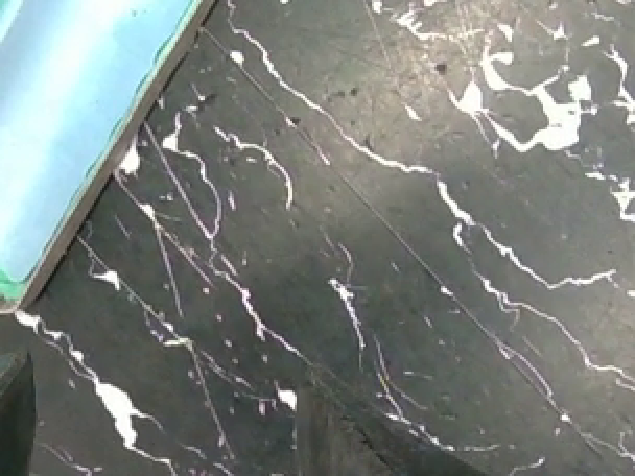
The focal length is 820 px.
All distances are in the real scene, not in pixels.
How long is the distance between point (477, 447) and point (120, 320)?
14.0 centimetres

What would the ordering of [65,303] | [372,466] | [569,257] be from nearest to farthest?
[372,466] < [569,257] < [65,303]

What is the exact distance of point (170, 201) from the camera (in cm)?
30.9

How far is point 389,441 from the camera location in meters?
0.106

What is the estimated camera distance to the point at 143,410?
317 mm

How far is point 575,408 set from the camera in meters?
0.300

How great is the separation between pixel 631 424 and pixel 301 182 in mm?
140

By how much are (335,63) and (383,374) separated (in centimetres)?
11.3

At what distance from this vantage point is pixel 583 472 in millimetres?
301

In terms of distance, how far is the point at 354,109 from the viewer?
0.980 feet

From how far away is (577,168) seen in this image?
293 millimetres

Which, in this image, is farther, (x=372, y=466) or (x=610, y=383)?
(x=610, y=383)

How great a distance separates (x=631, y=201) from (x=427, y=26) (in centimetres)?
8.9

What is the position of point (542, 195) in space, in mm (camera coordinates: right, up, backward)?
(74, 14, -295)

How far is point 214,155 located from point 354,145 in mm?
51

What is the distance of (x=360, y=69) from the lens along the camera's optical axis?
0.297 m

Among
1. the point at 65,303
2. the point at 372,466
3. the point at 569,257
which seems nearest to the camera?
the point at 372,466

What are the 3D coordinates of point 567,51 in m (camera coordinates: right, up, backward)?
(0.080, 0.061, -0.290)

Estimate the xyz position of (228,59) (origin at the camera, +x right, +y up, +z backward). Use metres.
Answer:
(-0.033, 0.065, -0.302)

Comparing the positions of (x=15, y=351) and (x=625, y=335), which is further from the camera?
(x=15, y=351)

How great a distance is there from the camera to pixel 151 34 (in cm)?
29.6

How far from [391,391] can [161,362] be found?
8.7 centimetres

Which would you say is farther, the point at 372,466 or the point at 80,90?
the point at 80,90
